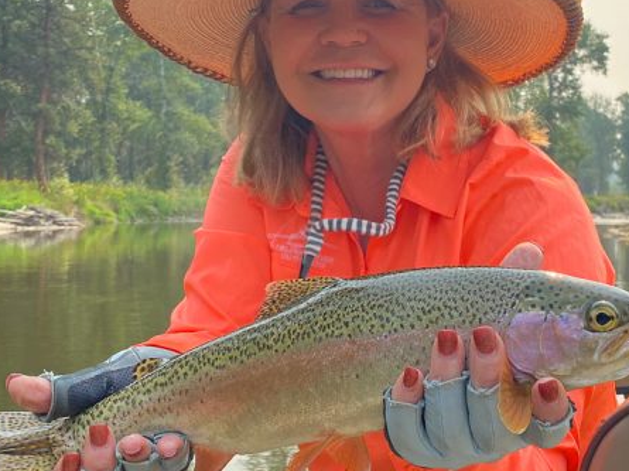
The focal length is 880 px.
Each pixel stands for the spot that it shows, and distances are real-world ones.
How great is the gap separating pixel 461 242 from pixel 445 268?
0.61 metres

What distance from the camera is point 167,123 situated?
5209cm

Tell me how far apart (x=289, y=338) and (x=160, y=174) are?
4913 cm

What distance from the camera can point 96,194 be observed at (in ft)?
124

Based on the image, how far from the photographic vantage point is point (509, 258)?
6.45 feet

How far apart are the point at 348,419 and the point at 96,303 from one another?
818 centimetres

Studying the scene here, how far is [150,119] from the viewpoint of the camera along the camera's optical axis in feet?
171

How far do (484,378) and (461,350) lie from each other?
2.7 inches

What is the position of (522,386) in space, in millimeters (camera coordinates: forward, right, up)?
(1722, 399, -290)

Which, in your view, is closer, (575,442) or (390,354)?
(390,354)

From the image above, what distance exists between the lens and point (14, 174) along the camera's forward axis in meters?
40.1

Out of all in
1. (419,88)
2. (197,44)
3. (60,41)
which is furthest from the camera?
(60,41)

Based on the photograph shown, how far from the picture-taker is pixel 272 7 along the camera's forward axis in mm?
2766

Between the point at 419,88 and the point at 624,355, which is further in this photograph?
the point at 419,88

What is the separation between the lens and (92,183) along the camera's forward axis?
43.1 meters

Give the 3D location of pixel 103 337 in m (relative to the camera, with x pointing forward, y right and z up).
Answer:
(7.54, -1.79, -0.87)

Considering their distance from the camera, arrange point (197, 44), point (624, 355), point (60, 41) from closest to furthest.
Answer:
point (624, 355) → point (197, 44) → point (60, 41)

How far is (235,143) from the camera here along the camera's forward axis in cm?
309

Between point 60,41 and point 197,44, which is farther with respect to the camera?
point 60,41

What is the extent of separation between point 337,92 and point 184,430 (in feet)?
3.33

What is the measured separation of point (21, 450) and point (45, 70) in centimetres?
3757

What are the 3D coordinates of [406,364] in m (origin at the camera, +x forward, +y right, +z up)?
(1.84, 0.19, -0.26)

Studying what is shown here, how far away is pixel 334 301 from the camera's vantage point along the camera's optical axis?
1938 millimetres
